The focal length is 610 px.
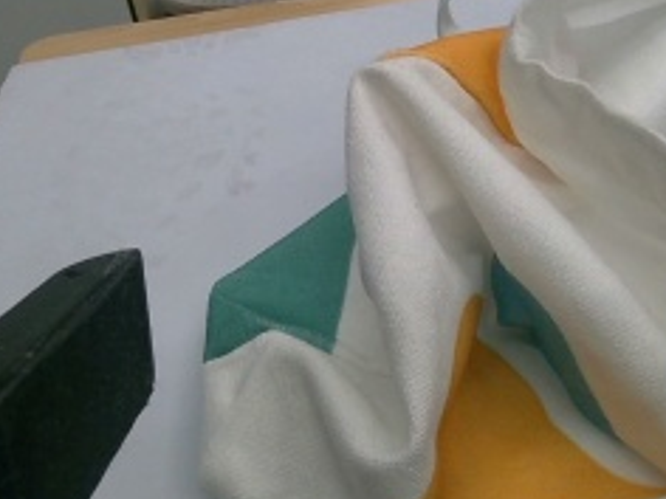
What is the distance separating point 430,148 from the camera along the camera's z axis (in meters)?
0.162

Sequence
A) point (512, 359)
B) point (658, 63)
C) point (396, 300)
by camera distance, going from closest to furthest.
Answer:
point (396, 300)
point (512, 359)
point (658, 63)

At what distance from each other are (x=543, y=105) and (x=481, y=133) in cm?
1.9

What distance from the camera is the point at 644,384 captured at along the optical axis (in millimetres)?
135

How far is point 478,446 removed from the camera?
164 mm

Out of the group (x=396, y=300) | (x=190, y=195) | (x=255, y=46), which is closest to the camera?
(x=396, y=300)

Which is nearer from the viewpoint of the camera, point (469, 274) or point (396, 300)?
point (396, 300)

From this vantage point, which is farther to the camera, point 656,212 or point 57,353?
point 656,212

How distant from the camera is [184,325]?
21.7cm

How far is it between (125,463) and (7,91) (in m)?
0.273

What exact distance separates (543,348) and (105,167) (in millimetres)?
217

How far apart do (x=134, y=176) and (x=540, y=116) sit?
19.1cm

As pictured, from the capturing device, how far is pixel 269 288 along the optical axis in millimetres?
201

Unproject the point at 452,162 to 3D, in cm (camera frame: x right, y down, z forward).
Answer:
(3.1, -2.3, 15.8)

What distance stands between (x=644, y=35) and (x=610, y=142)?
114 millimetres

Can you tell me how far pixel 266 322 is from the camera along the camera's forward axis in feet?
0.590

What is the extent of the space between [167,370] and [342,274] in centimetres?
6.6

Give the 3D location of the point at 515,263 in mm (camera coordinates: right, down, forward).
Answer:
(45, 3, 151)

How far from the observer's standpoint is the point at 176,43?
39.7cm

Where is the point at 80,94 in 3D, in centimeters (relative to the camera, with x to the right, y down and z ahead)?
(-14.4, -8.9, 35.4)

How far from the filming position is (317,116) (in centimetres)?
31.9

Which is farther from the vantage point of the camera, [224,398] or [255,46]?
[255,46]

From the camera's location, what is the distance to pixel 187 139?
1.013ft
